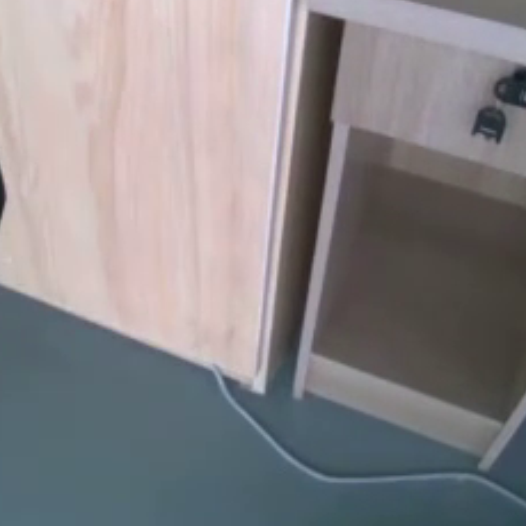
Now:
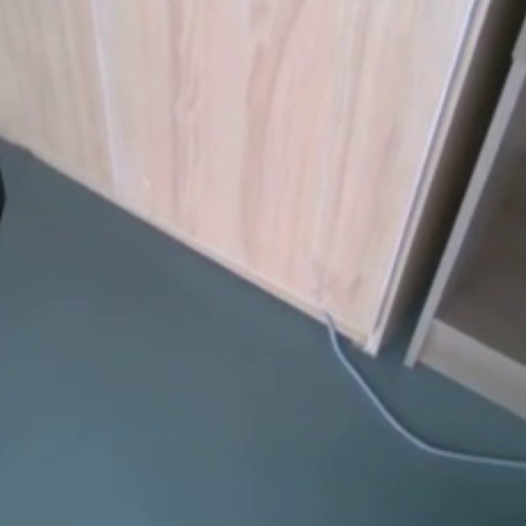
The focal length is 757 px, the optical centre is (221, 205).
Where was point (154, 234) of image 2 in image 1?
[27, 304]
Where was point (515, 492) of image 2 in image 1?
[410, 506]
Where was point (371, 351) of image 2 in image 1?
[259, 390]
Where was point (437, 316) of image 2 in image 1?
[314, 351]
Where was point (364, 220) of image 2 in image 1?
[225, 277]
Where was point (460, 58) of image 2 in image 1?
[283, 126]
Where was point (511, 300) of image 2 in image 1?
[381, 322]
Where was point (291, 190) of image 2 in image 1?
[150, 256]
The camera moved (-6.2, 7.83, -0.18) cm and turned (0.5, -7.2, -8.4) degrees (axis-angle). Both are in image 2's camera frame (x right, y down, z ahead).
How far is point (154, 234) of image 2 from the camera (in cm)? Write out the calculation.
Same point in image 1: (27, 304)
Lens distortion: small
With the camera's turn undone = (27, 304) rotated by (-0.5, 7.2, 8.4) degrees = (113, 286)
Shift in y = 286 - 234 = 52 px
Pixels from centre = 286 - 205 = 81 px
Depth = (focal length · move down - pixels from centre · move ahead) / shift = (757 · 7.83 - 81 · (-0.18)) / 52 = (5927.31 - (-14.58)) / 52 = 5941.89 / 52 = 114.3 cm
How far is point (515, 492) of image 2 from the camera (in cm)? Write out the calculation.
Same point in image 1: (410, 506)
Lens distortion: small
With the camera's turn undone = (410, 506) rotated by (-0.5, 7.2, 8.4) degrees = (466, 557)
Shift in y = 557 - 492 = 65 px
Pixels from centre = 557 - 205 = 352 px
Depth = (focal length · move down - pixels from centre · move ahead) / shift = (757 · 7.83 - 352 · (-0.18)) / 65 = (5927.31 - (-63.36)) / 65 = 5990.67 / 65 = 92.2 cm
